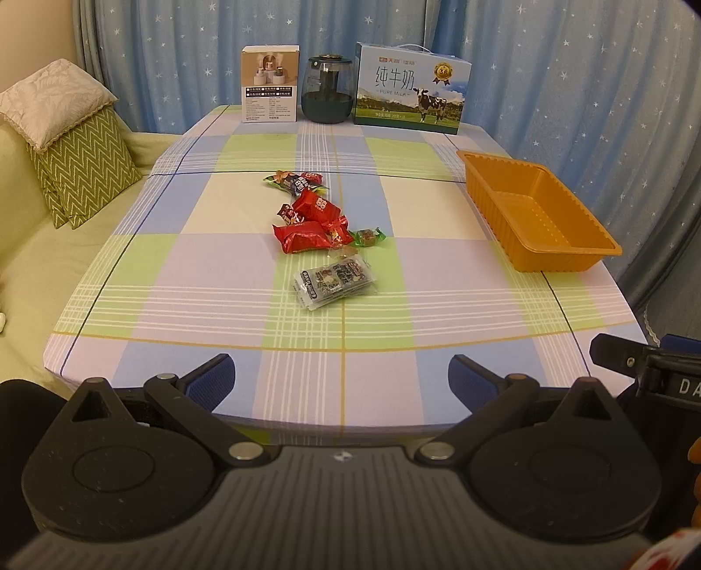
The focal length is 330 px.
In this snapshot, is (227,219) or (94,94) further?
(94,94)

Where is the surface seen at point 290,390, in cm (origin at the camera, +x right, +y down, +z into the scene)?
(-4.6, 9.9, 27.6)

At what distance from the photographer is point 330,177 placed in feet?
1.764

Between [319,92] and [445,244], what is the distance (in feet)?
1.703

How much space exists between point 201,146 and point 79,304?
42.8 cm

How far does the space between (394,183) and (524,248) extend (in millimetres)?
254

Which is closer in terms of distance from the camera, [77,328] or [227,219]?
[77,328]

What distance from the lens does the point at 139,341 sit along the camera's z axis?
0.290 metres

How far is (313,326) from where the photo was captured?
1.068 feet

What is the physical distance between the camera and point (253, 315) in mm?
329

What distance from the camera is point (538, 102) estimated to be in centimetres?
78.5

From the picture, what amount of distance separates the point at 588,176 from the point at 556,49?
0.497 meters

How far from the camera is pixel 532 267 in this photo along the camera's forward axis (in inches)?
15.71

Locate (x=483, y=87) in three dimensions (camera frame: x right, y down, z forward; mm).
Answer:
(432, -586, 819)

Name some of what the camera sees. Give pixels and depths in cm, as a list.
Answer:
- checked table (210,281): 35.6 cm

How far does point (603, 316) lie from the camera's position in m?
0.359

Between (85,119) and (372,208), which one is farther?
(85,119)

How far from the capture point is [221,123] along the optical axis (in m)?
0.705
